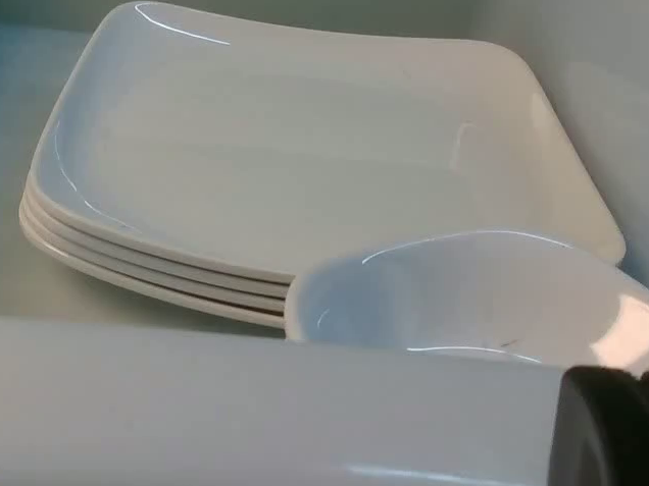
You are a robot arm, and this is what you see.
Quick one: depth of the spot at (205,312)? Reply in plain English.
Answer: From where the picture was taken, the spot at (205,312) is about 37 cm away.
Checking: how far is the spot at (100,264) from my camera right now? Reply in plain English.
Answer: Looking through the camera, the spot at (100,264) is about 34 cm away.
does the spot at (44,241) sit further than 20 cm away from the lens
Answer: Yes.
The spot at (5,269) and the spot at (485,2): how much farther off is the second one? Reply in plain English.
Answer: From the viewpoint, the spot at (485,2) is farther than the spot at (5,269) by approximately 21 cm.
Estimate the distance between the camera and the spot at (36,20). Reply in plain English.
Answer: Along the camera's viewing axis, the spot at (36,20) is 58 cm out.
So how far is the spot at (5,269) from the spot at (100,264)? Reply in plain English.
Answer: The segment joining the spot at (5,269) and the spot at (100,264) has a length of 6 cm.
